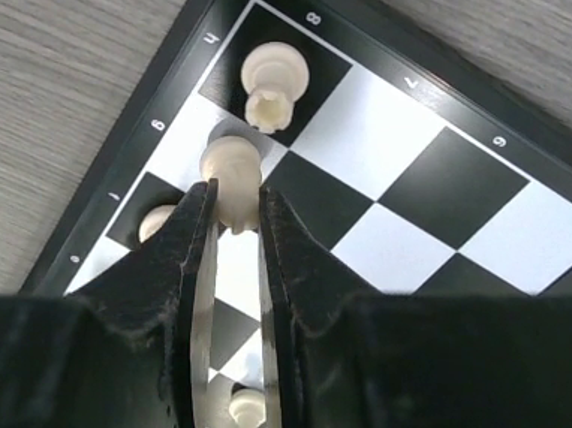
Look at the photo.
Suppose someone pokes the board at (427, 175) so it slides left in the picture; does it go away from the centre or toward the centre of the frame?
toward the centre
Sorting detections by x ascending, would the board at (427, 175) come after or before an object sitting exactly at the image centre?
after
